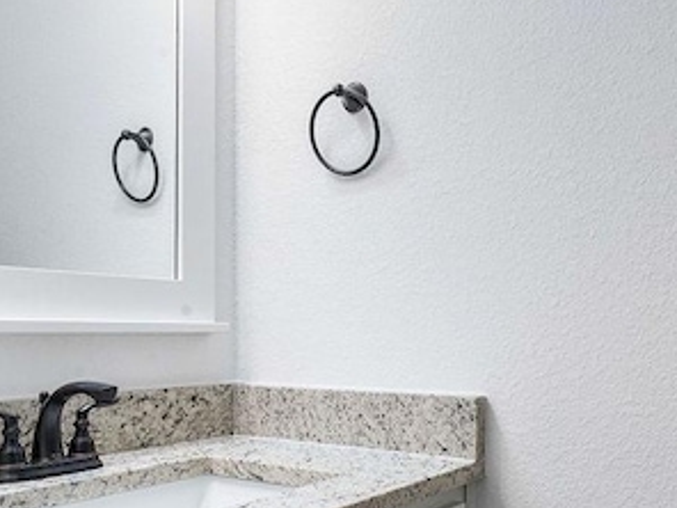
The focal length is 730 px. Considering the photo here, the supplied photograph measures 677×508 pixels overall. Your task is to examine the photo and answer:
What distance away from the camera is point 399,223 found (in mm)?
1300

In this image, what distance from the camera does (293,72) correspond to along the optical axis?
1.49 metres

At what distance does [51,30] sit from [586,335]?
1007 mm

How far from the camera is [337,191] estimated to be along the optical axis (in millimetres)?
1394

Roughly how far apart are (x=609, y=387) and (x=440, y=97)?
57 centimetres

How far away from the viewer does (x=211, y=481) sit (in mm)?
1264

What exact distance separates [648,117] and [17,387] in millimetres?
1040

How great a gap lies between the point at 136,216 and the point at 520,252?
0.70 m

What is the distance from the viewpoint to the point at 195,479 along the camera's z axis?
4.12 feet

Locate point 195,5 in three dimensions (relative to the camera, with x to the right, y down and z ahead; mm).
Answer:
(-258, -466, 1550)

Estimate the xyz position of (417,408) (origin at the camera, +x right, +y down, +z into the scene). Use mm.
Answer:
(134, 260, 1212)

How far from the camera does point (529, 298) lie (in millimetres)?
1134

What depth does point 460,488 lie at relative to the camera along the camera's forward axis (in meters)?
1.13

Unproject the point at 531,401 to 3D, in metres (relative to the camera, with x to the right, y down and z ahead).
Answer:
(0.31, 0.23, 1.12)

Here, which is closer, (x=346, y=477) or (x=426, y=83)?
(x=346, y=477)

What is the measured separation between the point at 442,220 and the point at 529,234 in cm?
16

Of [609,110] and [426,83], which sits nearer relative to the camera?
[609,110]

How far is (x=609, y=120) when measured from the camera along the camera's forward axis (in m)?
1.09

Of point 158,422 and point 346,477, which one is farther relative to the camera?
point 158,422

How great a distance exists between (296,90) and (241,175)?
211mm

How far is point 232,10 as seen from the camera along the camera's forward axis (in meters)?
1.62
